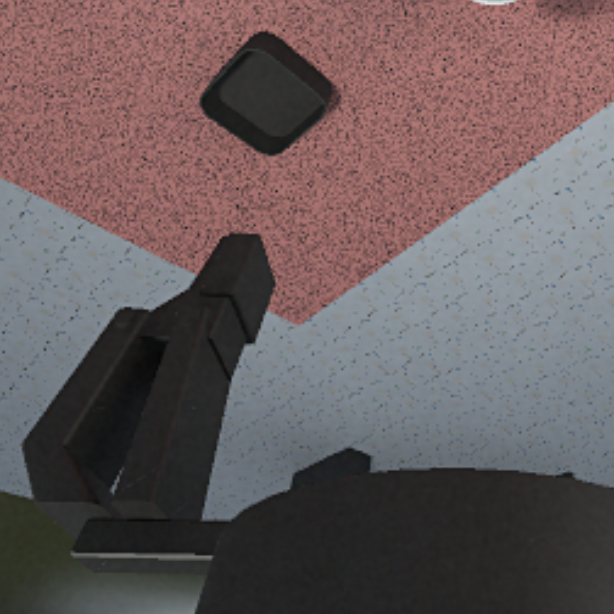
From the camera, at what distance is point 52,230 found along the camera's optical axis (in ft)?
6.685

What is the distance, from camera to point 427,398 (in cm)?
253.1

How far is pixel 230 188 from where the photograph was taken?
2.335ft

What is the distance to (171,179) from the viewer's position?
2.361ft

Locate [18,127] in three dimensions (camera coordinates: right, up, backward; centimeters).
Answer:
(-31.8, 21.7, -70.5)

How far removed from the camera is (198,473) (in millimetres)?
132

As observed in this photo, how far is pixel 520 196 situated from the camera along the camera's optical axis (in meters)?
1.464

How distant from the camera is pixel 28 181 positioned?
2.554 ft

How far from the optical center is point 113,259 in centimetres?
210.8
